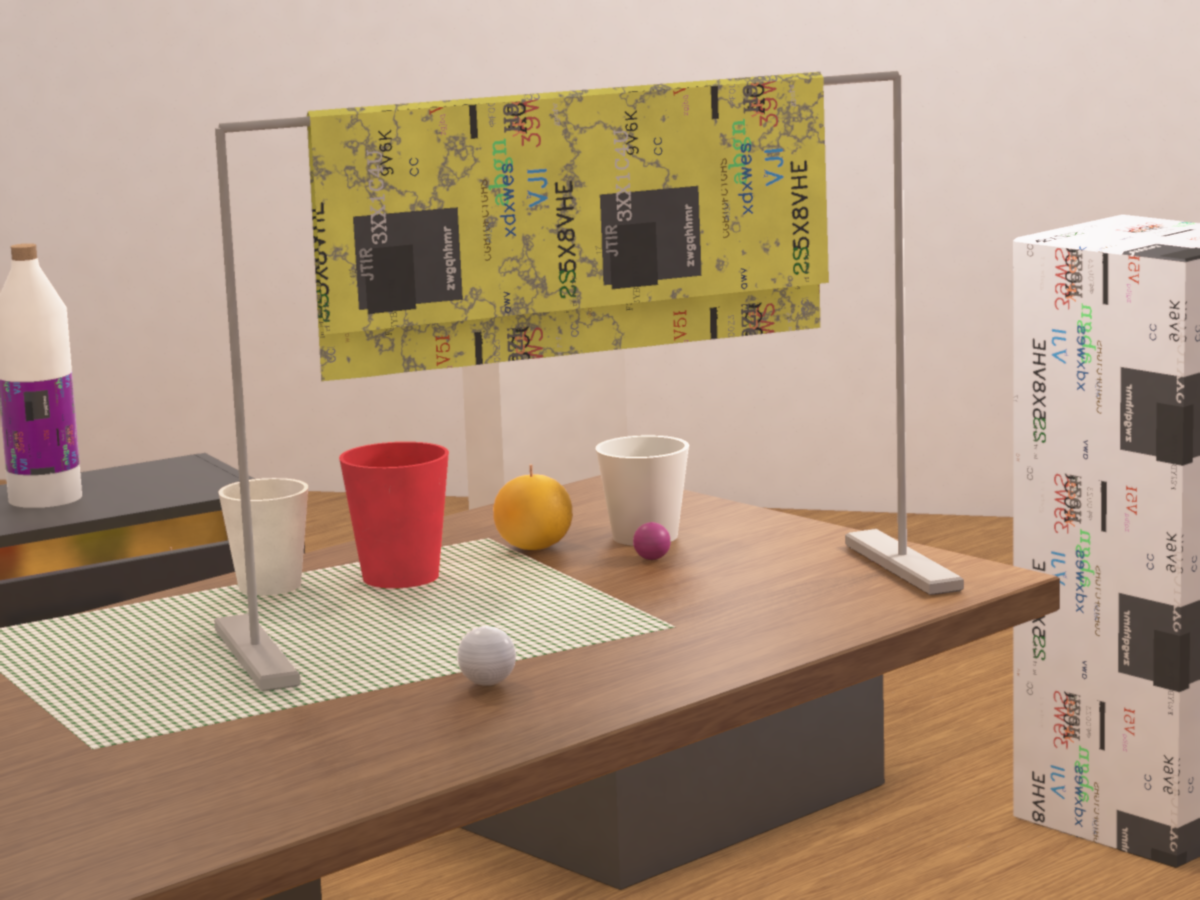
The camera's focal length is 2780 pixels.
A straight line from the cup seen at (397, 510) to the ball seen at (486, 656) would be 0.3 meters long.
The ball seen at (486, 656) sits 2.0 meters from the camera.
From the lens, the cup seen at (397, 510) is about 2.2 meters away.
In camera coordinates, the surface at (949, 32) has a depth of 5.3 meters.
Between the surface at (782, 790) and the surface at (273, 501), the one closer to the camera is the surface at (273, 501).
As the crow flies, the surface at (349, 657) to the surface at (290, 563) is 0.2 meters.
